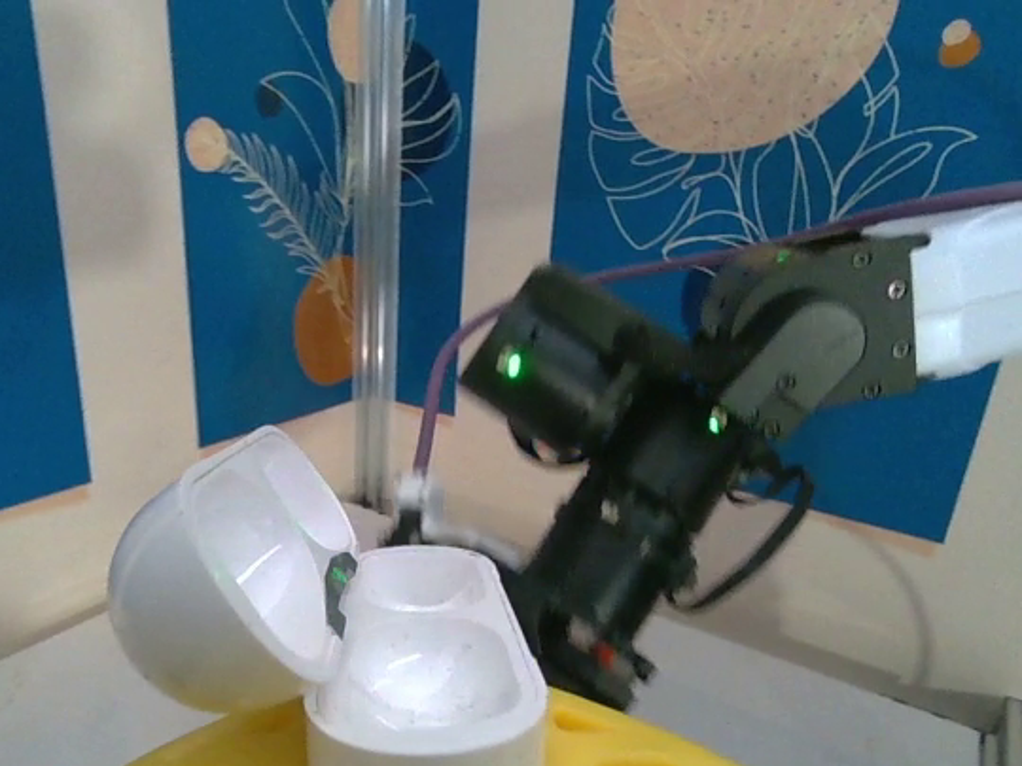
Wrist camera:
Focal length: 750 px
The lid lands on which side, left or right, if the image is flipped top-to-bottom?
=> left
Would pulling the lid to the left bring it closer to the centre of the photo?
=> no
